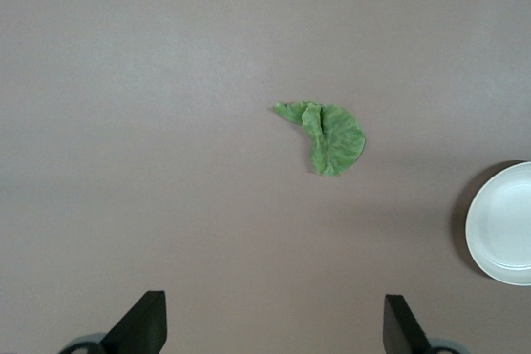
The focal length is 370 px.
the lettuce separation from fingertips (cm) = 42
